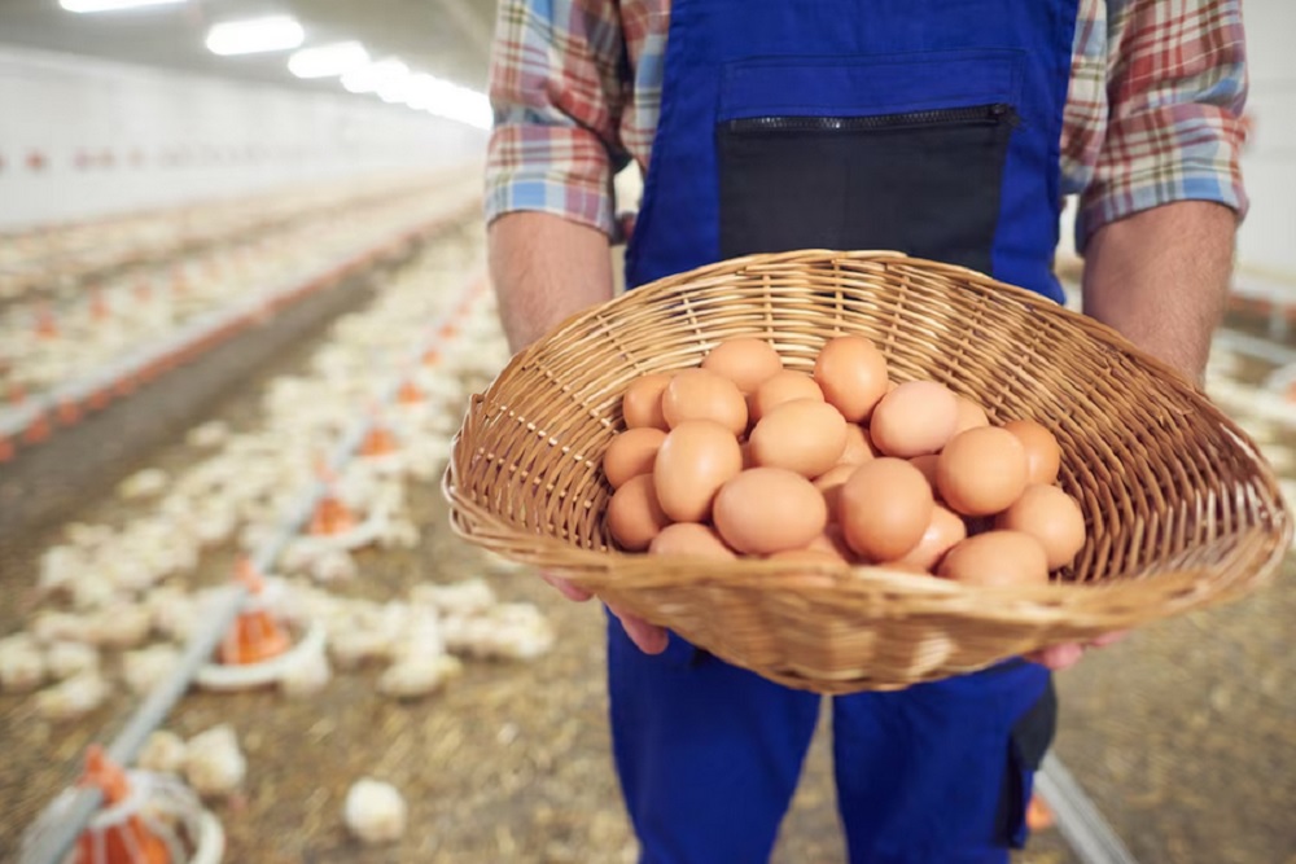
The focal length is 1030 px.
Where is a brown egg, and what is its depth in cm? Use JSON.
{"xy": [769, 511], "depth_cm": 52.0}
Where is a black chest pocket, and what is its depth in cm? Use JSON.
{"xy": [868, 163], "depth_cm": 62.6}
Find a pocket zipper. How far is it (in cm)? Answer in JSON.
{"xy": [880, 121], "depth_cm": 61.5}
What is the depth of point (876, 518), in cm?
51.5
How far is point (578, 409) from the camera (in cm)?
64.3
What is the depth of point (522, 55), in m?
0.68
